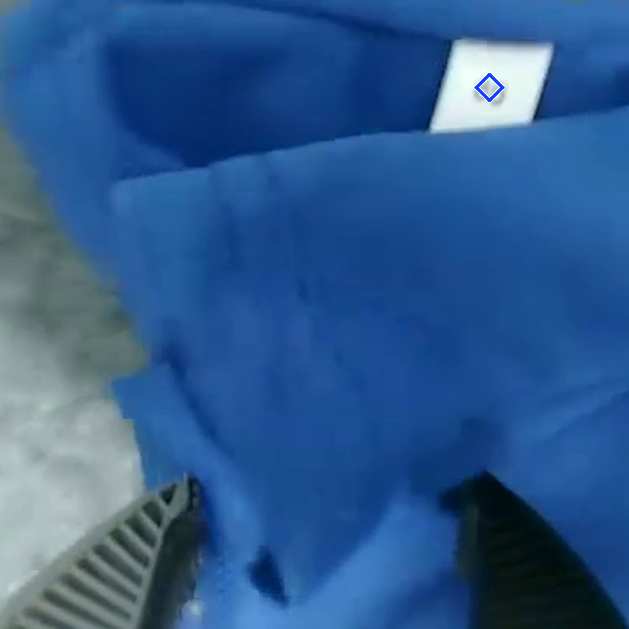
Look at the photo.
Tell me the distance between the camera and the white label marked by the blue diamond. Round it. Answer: Around 11 centimetres.
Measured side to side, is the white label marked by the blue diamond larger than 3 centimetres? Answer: no
